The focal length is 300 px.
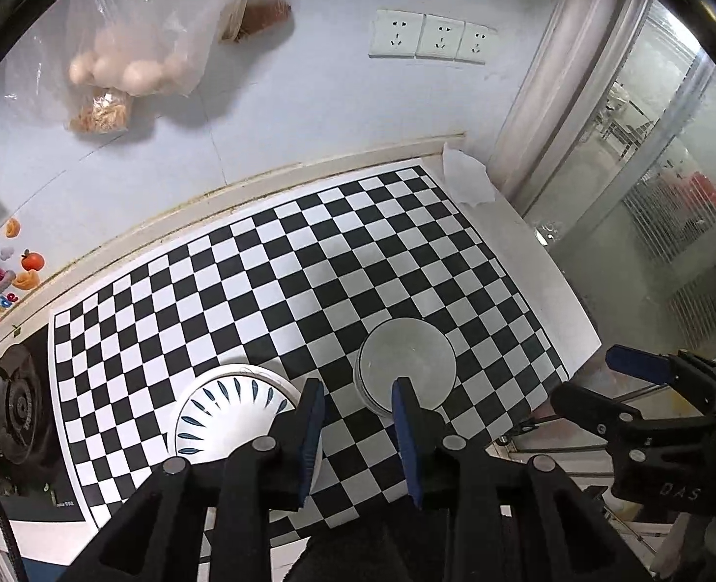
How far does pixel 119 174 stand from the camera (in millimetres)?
336

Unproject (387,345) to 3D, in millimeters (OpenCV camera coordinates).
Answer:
(35, 63, 341)

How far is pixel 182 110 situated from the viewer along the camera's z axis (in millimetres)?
320

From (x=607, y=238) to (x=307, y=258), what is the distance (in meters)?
0.614

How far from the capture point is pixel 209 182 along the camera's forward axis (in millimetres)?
461

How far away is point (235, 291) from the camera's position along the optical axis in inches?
17.36

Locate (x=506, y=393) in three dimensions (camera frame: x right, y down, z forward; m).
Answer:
(0.228, 0.155, 0.400)

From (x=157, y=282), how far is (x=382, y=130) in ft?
1.668

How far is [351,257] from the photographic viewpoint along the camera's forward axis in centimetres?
48.5

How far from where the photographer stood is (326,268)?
0.473 meters

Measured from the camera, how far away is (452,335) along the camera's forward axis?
1.439ft

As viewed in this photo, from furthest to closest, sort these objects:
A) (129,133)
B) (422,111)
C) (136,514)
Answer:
(422,111) → (129,133) → (136,514)

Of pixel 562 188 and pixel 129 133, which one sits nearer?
pixel 129 133

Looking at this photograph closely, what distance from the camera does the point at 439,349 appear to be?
1.097 feet

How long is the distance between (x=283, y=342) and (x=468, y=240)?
0.372 metres

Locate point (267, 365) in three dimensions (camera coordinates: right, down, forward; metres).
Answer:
(-0.125, 0.102, 0.393)

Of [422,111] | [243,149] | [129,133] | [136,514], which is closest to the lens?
[136,514]

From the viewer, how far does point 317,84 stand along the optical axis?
0.392m

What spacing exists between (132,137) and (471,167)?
2.028ft

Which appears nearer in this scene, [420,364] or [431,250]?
[420,364]

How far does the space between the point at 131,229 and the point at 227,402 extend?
14.71 inches

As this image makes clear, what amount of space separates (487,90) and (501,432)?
67.6 cm

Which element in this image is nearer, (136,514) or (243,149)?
(136,514)
